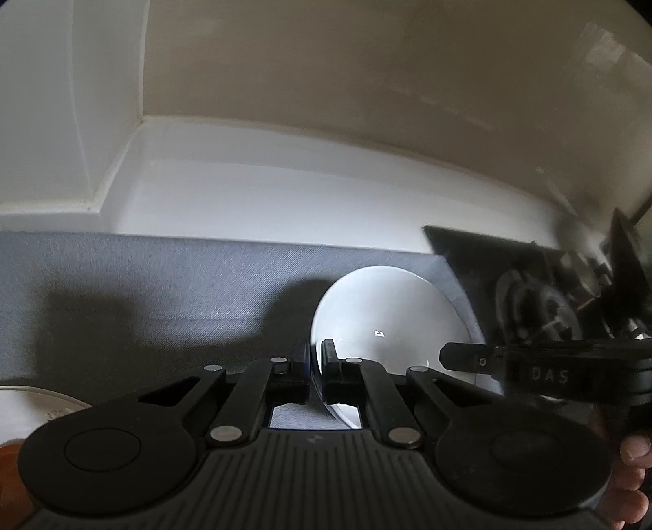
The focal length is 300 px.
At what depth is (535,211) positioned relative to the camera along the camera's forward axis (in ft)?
1.745

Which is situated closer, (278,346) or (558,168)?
(278,346)

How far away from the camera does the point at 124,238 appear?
0.783 ft

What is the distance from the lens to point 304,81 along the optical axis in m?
0.304

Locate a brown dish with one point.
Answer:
[12,461]

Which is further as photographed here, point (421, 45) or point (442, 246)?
point (442, 246)

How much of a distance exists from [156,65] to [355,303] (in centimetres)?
32.8

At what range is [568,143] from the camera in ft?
1.324

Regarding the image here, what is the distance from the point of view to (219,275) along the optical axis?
26.0cm

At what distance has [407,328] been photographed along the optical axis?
7.64 inches

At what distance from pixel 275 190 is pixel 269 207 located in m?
0.031

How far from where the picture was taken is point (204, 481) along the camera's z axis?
4.5cm

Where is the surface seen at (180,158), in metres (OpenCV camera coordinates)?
(-0.182, -0.143, 0.338)

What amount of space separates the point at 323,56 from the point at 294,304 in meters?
0.270

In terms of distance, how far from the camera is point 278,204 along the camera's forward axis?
341 millimetres

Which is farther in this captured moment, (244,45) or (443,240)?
(443,240)

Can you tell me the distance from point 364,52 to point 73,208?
34.1 cm

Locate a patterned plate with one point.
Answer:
(37,408)

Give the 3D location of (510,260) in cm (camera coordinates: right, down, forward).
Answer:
(29.1, -1.8, 41.7)

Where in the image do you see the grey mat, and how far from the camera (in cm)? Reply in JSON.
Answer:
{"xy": [163, 294], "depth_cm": 23.2}

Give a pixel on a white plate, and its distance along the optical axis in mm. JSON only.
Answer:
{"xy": [391, 326], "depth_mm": 195}
